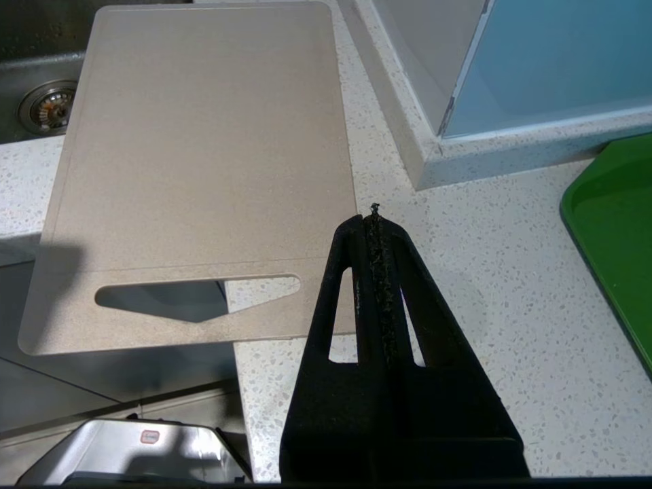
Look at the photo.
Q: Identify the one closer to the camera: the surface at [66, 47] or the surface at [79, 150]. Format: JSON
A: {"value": "surface at [79, 150]"}
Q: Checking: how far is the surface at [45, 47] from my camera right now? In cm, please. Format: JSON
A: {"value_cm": 72.9}
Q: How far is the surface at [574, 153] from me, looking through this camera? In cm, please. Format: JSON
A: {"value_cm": 39.6}
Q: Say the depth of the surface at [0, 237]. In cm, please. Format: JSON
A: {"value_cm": 35.0}
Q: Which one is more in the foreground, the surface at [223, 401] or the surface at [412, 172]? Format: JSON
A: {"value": "surface at [412, 172]"}
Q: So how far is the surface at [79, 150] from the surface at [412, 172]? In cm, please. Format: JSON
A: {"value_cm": 29.6}
